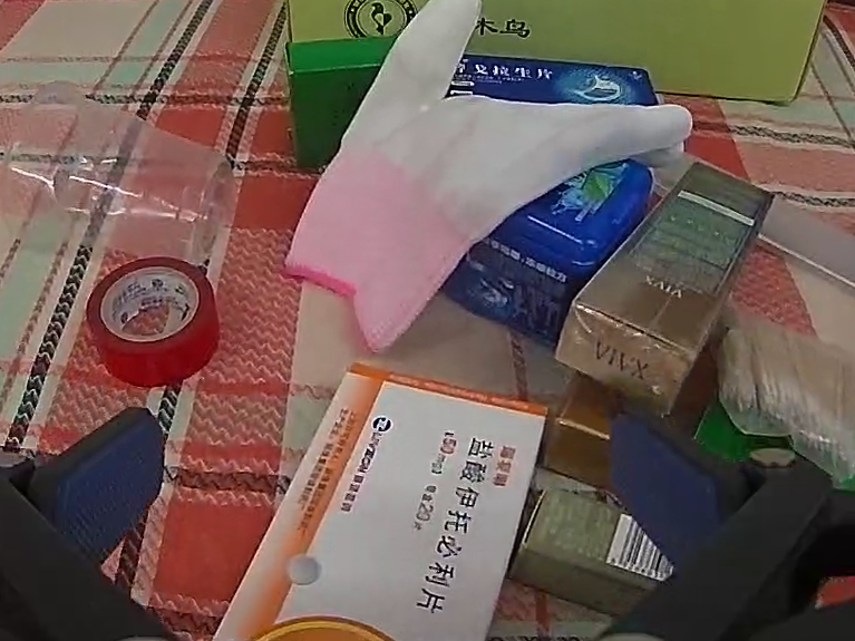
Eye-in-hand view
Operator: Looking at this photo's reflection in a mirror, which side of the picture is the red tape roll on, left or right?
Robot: Right.
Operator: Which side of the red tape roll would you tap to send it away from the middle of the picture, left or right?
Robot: Right.
